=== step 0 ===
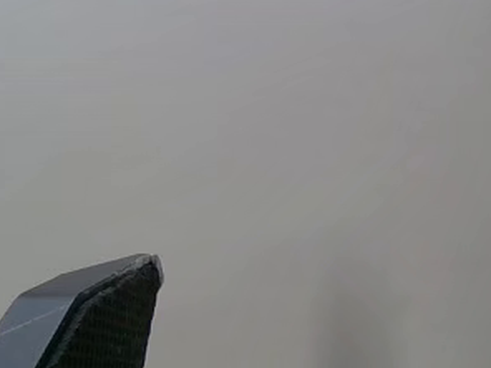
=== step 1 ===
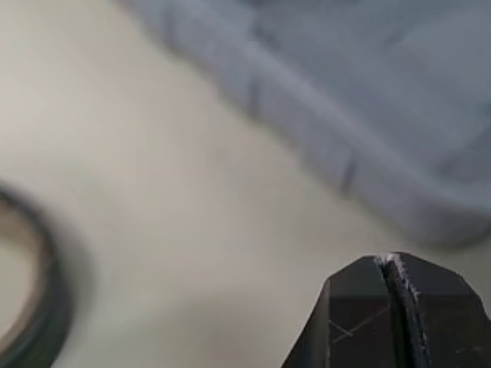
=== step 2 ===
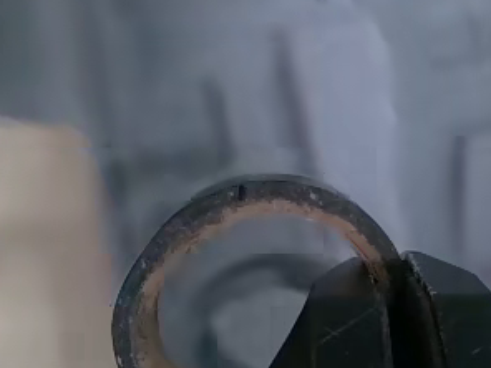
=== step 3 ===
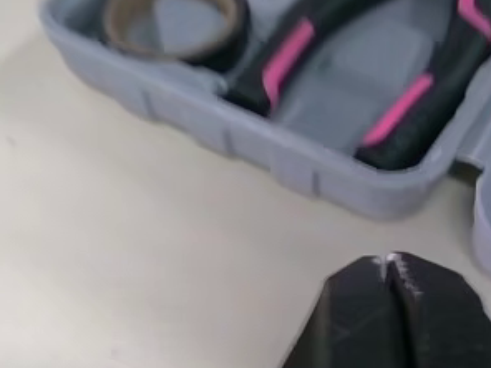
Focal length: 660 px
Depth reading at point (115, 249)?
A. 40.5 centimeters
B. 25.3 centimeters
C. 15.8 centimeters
C.
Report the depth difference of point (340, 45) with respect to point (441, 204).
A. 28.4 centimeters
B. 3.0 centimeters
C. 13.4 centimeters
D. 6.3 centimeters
B.
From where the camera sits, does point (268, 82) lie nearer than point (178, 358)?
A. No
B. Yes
A.
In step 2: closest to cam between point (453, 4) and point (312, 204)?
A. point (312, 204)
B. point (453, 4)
A.
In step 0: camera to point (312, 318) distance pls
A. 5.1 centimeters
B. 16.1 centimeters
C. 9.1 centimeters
B.
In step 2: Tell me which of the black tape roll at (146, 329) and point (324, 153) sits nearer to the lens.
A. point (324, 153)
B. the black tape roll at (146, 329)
B.
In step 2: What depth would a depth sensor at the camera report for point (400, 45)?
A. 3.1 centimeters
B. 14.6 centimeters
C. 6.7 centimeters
B.
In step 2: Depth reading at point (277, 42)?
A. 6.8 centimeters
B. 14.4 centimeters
B.
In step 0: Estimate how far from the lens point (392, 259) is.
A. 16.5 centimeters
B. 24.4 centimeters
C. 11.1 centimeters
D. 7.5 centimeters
A.
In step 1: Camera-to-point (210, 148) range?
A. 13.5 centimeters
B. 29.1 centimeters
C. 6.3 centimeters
A.
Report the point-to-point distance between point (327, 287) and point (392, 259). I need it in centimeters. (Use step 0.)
1.8 centimeters
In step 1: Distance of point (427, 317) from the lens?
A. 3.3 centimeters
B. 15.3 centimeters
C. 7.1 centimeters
C.
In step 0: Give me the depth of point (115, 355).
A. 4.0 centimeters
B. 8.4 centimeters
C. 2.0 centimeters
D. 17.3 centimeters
B.
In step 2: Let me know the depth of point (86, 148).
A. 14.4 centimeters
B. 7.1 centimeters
A.
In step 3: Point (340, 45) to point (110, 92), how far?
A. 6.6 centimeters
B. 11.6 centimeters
A.
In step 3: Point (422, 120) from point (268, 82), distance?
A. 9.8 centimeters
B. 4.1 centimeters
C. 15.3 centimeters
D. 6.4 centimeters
B.
